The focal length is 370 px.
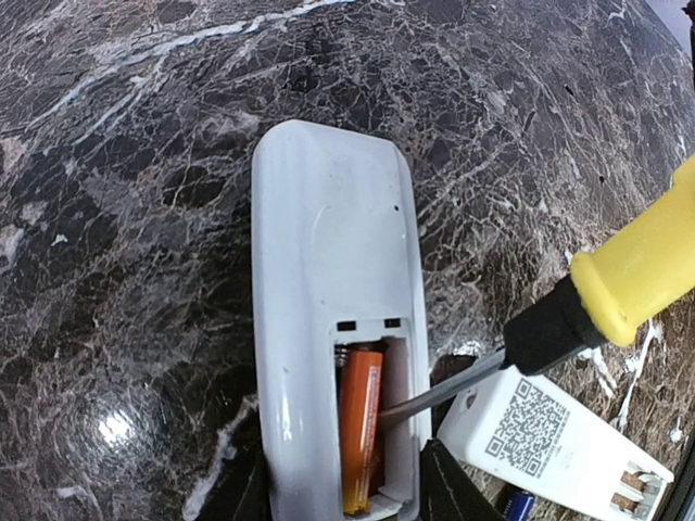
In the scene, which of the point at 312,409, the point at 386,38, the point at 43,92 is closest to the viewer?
the point at 312,409

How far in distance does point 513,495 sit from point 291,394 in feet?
0.33

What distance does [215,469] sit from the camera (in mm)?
95

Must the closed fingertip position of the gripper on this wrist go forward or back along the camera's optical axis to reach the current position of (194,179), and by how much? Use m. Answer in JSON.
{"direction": "forward", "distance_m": 0.017}

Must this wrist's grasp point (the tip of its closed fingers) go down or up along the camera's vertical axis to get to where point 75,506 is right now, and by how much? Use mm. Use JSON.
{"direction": "down", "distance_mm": 24}

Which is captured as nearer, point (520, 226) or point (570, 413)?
point (570, 413)

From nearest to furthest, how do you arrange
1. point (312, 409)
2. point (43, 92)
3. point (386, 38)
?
point (312, 409) → point (43, 92) → point (386, 38)

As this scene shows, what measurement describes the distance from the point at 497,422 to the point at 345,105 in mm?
117

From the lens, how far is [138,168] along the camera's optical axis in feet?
0.35

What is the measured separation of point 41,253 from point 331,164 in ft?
0.31

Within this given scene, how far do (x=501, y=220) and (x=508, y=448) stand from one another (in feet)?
0.27

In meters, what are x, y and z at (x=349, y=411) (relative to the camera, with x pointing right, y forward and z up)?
(0.003, 0.083, -0.035)

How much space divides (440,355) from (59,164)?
0.14 m

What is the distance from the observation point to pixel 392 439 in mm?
87

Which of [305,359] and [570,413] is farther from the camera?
[570,413]

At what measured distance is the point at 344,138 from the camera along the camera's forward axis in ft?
0.31

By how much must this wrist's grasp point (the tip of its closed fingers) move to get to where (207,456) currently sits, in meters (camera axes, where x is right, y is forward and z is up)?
(-0.041, 0.003, -0.003)

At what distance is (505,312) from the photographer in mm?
126

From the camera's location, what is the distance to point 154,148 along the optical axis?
0.11m

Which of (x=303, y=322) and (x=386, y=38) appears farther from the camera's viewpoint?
(x=386, y=38)

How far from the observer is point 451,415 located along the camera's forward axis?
108 millimetres

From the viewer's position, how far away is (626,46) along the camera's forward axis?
0.687 feet

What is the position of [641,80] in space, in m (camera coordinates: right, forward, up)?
(0.240, 0.202, 0.143)

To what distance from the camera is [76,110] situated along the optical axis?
0.10 m

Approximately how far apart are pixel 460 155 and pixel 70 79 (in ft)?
0.51

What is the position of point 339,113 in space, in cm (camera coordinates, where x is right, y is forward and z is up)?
(0.0, 12.6, 5.3)

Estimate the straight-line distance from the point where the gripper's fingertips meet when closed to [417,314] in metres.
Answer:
0.04
